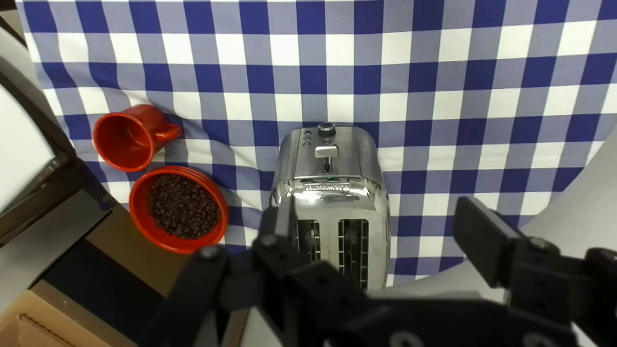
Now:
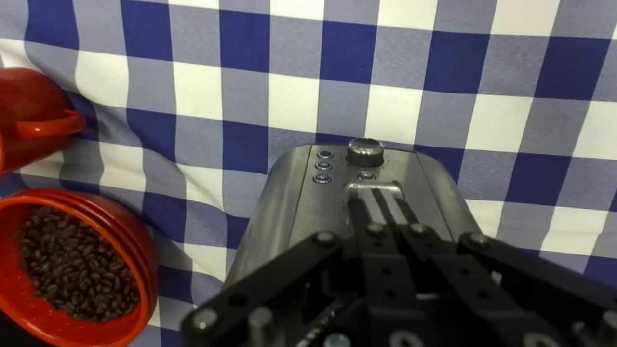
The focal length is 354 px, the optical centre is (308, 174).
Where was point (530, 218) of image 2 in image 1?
[418, 153]
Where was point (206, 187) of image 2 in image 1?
[246, 156]
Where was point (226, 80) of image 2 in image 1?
[252, 99]
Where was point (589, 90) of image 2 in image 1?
[433, 86]
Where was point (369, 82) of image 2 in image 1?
[326, 93]
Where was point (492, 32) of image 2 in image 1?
[382, 63]
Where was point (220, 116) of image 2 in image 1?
[250, 118]
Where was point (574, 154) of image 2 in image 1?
[433, 118]
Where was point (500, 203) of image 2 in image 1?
[402, 147]
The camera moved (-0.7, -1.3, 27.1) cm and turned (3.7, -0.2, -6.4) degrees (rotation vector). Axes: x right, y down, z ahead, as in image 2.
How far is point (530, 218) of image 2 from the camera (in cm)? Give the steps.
In image 1: (418, 153)
Lens distortion: small
Without the rotation = (418, 153) rotated by (-3.7, 0.2, 6.4) degrees = (420, 188)
Disparity in x = 420 - 530 = -110 px
Pixels from centre = 420 - 308 = 112 px
Depth = (focal length · move right - pixels from centre · move ahead) / disparity = (354 · (-0.7) - 112 · 27.1) / (-110) = (-247.8 - 3035.2) / (-110) = -3283 / (-110) = 29.8 cm
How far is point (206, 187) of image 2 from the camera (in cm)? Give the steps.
In image 1: (246, 156)
Lens distortion: small
Without the rotation = (246, 156) rotated by (-3.7, 0.2, 6.4) degrees = (248, 172)
Disparity in x = 248 - 206 = 42 px
Pixels from centre = 248 - 308 = -60 px
Depth = (focal length · move right - pixels from centre · move ahead) / disparity = (354 · (-0.7) - (-60) · 27.1) / 42 = (-247.8 - (-1626)) / 42 = 1378.2 / 42 = 32.8 cm
